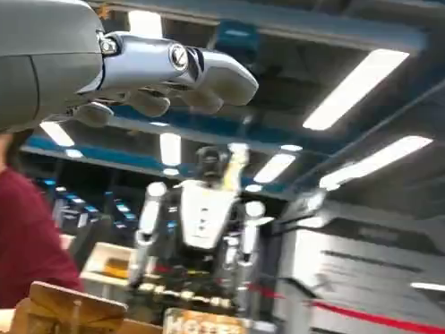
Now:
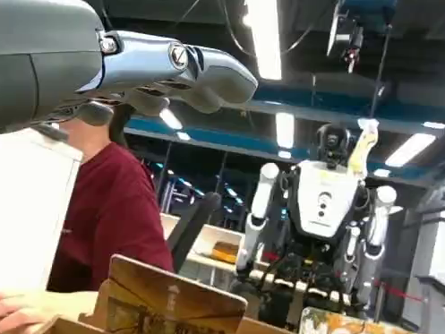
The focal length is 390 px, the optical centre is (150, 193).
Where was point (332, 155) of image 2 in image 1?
[209, 175]
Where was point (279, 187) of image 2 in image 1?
[165, 205]
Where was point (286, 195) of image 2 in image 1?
[171, 211]
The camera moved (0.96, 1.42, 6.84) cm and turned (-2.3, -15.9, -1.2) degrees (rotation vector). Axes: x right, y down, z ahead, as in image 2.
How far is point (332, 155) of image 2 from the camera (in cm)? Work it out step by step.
Same point in image 1: (209, 175)
Lens distortion: small
With the camera's turn undone = (209, 175) rotated by (2.3, 15.9, 1.2) degrees = (329, 159)
Disparity in y = 159 - 155 = 4 px, too small to triangulate
Depth ~ 205.9 cm
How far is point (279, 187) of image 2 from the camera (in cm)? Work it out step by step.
Same point in image 1: (165, 205)
Lens distortion: small
With the camera's turn undone = (165, 205) rotated by (2.3, 15.9, 1.2) degrees = (277, 191)
Disparity in y = 191 - 187 = 4 px, too small to triangulate
Depth ~ 195.1 cm
